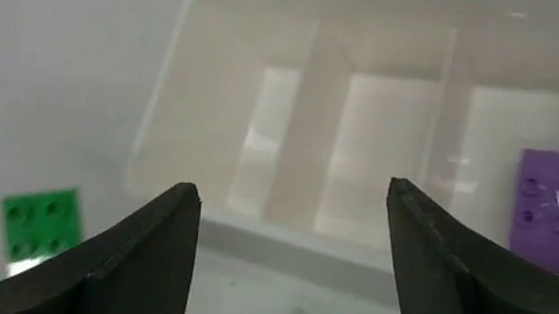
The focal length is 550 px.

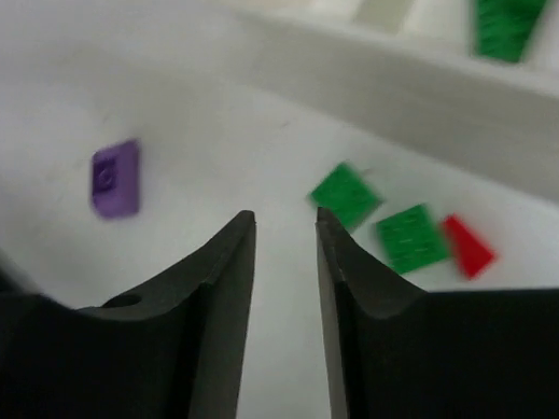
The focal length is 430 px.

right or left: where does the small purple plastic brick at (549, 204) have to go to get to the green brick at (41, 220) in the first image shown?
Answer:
Left.
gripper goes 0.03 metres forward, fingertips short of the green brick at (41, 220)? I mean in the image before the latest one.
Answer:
Yep.
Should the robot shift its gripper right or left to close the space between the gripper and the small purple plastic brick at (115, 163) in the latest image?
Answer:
Left.
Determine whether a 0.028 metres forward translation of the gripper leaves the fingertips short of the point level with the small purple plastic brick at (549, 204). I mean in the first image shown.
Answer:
Yep.
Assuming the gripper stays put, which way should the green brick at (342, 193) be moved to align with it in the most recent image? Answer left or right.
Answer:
Left.
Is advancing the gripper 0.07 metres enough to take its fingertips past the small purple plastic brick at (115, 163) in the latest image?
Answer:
Nope.
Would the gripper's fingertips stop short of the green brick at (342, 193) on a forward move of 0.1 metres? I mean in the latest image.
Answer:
Nope.
